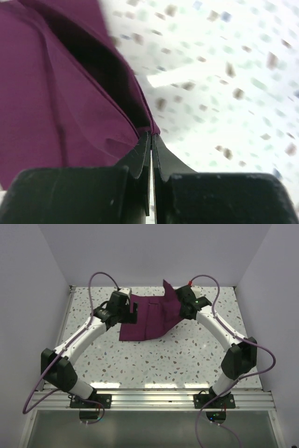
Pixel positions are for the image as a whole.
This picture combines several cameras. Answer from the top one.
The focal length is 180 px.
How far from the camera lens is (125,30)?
32.0 cm

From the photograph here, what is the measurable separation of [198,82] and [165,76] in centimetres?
5.9

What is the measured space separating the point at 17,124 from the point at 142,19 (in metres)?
0.293

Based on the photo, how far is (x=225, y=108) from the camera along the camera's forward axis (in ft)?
1.087

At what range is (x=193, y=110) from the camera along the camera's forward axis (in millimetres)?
333

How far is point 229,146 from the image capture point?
1.113 feet

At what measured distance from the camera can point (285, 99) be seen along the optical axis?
0.326 metres

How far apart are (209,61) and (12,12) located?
338mm

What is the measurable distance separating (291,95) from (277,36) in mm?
108

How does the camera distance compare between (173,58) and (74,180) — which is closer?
(74,180)

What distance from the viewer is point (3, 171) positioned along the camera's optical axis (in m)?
0.340

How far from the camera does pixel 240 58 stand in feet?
1.050

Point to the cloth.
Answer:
(150, 125)

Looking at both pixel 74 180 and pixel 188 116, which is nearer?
pixel 74 180

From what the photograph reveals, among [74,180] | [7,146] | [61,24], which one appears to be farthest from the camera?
[7,146]

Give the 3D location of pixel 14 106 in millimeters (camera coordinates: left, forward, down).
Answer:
(249, 326, -15)

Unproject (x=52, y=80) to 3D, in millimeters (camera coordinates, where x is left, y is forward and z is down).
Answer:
(178, 321, -61)

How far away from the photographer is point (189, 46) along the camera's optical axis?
0.320 m
